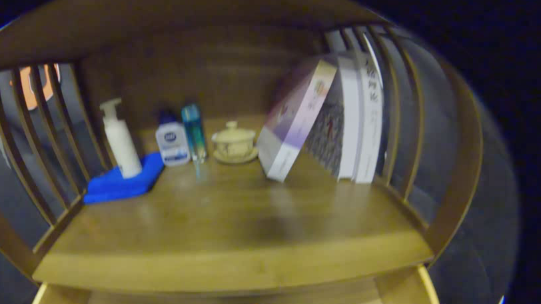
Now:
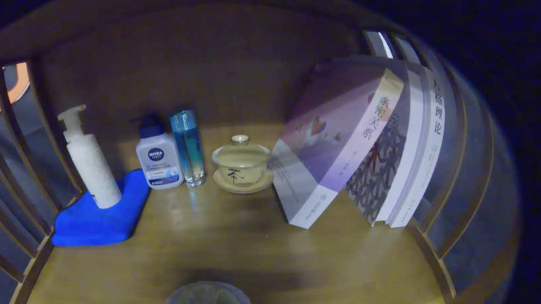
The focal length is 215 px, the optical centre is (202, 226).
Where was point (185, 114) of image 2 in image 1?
[191, 106]
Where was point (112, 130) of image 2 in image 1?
[137, 121]
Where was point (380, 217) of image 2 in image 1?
[342, 172]
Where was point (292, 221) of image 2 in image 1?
[268, 174]
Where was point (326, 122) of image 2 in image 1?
[288, 105]
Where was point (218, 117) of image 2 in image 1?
[217, 110]
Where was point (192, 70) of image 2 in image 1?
[196, 77]
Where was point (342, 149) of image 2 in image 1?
[294, 118]
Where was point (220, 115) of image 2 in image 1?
[218, 109]
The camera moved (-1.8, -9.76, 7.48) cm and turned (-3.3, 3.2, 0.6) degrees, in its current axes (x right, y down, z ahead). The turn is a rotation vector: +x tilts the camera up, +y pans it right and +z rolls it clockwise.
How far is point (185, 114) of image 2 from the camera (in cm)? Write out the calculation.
In image 1: (191, 106)
Lens distortion: too large to triangulate
Depth ≈ 23.0 cm
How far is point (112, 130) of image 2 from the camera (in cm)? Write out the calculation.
In image 1: (137, 121)
Lens distortion: too large to triangulate
Depth ≈ 28.0 cm
